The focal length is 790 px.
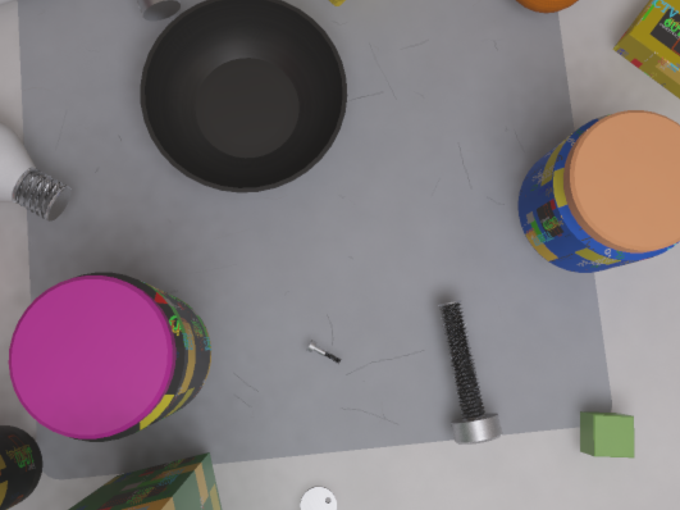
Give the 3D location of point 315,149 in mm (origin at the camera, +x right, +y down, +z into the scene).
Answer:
(-16, -69, 514)

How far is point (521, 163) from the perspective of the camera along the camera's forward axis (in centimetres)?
54.7

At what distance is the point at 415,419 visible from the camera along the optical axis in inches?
20.54

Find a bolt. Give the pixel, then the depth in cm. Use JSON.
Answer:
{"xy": [466, 385], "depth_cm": 50.7}

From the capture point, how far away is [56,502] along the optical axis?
504mm

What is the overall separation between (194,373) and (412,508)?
181mm

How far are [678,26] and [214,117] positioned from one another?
31.9 centimetres

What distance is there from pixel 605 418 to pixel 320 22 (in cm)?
32.4

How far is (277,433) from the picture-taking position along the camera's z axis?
20.30 inches

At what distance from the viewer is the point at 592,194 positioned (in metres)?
0.444

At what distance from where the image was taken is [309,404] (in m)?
0.519

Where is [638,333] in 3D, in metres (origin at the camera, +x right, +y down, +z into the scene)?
(0.201, 0.053, 0.539)

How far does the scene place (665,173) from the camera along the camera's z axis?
447 millimetres

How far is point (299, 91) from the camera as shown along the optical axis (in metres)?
0.539

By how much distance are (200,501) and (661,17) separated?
16.83 inches

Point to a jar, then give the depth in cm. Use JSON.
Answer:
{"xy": [615, 192], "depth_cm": 44.4}
